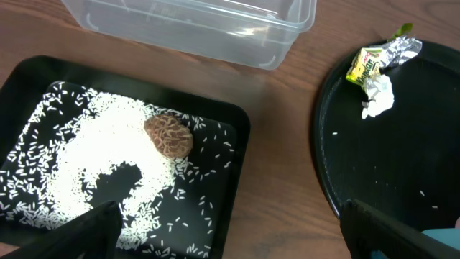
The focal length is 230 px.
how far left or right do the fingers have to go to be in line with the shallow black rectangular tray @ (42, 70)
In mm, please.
left: 228 mm
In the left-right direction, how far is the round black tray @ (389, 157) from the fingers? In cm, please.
right: 21.3 cm
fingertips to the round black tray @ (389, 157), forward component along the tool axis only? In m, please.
0.193 m
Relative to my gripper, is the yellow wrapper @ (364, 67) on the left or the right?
right
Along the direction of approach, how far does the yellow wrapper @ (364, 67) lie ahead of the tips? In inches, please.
10.2 in
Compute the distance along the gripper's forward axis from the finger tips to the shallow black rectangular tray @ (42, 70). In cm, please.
21.0 cm
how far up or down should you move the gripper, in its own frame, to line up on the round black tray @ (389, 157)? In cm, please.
down: 9.9 cm
